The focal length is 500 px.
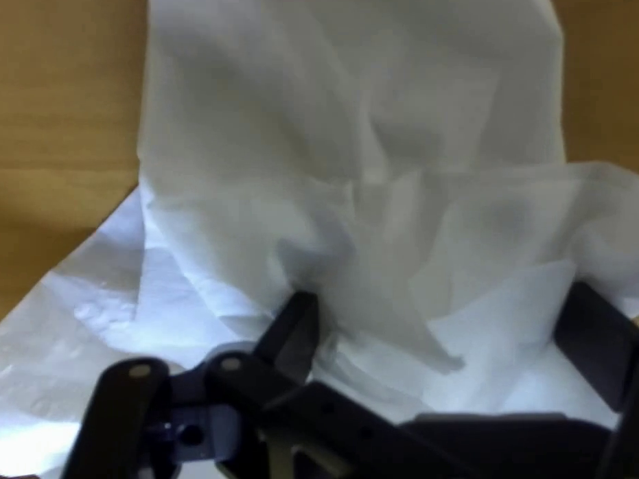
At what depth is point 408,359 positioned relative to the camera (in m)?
0.143

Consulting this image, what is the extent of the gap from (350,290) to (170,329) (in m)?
0.056

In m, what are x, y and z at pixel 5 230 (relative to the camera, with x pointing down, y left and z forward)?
(-0.003, 0.089, 0.147)

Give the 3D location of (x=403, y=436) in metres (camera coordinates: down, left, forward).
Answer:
(0.032, -0.014, 0.081)

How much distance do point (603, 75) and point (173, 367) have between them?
5.72 inches

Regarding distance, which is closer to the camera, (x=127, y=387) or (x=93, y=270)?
(x=127, y=387)

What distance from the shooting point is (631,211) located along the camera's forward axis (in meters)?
0.132

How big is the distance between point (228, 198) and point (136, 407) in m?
0.060

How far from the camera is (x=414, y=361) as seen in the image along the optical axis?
0.143 m

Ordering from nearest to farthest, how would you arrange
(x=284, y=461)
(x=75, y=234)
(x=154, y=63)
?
(x=284, y=461) → (x=154, y=63) → (x=75, y=234)

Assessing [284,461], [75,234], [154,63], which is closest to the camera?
[284,461]

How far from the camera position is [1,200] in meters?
0.143

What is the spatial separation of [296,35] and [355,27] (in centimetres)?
1.5

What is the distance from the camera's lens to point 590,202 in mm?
134

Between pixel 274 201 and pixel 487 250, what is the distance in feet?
0.197

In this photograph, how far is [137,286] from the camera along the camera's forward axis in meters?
0.151

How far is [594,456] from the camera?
84 mm

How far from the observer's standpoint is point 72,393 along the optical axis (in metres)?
0.158

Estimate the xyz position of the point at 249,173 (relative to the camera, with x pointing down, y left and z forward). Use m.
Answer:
(-0.018, 0.019, 0.137)

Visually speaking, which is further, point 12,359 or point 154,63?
point 12,359

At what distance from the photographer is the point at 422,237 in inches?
5.42

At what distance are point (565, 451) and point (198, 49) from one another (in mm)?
116

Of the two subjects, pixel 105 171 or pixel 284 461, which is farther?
pixel 105 171
